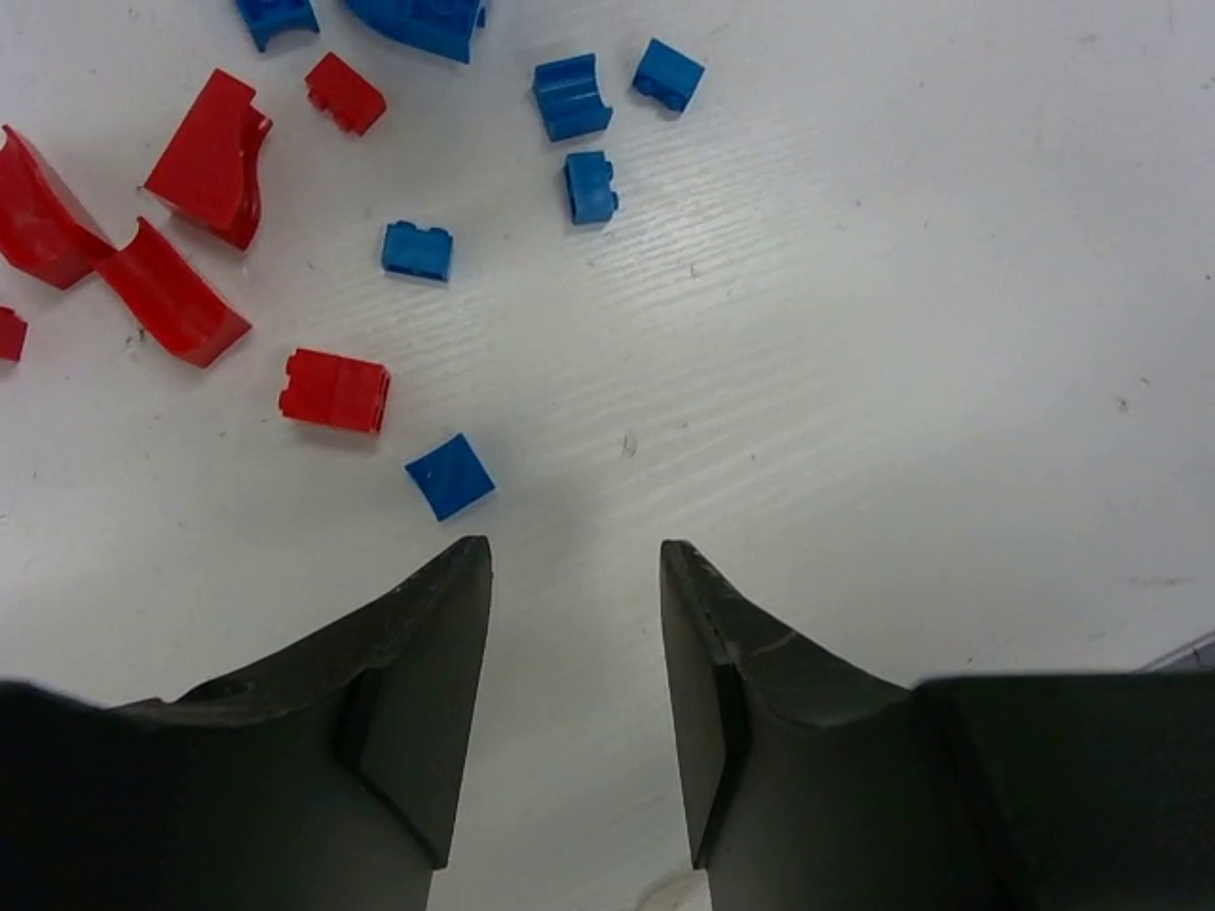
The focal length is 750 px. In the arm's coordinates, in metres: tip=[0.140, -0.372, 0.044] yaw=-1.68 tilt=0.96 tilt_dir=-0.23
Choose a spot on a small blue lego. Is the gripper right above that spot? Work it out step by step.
Small blue lego: pixel (448, 475)
Spot straight below the gripper: (561, 539)
Offset right in the picture ≈ -0.028 m
Offset up in the picture ≈ 0.016 m
Picture right, in the arm's axes = (cos(yaw), sin(yaw)) = (cos(-1.68), sin(-1.68)) = (-0.109, -0.994)
Picture up, in the arm's axes = (-sin(yaw), cos(yaw)) = (0.994, -0.109)
Move = offset right · picture right + offset up · picture up = -0.028 · (-0.109, -0.994) + 0.016 · (0.994, -0.109) = (0.019, 0.026) m
Target = tip + move = (0.140, -0.372) + (0.019, 0.026) = (0.159, -0.346) m
Length of the move = √(0.019² + 0.026²) = 0.032 m
Lined up (within 0.02 m)? 0.032 ≥ 0.02, so no
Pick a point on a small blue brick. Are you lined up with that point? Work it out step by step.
Small blue brick: pixel (414, 251)
Spot straight below the gripper: (561, 539)
Offset right in the picture ≈ -0.037 m
Offset up in the picture ≈ 0.070 m
Picture right, in the arm's axes = (cos(yaw), sin(yaw)) = (cos(-1.68), sin(-1.68)) = (-0.109, -0.994)
Picture up, in the arm's axes = (-sin(yaw), cos(yaw)) = (0.994, -0.109)
Move = offset right · picture right + offset up · picture up = -0.037 · (-0.109, -0.994) + 0.070 · (0.994, -0.109) = (0.074, 0.029) m
Target = tip + move = (0.140, -0.372) + (0.074, 0.029) = (0.214, -0.343) m
Length of the move = √(0.074² + 0.029²) = 0.079 m
Lined up (within 0.02 m)? 0.079 ≥ 0.02, so no
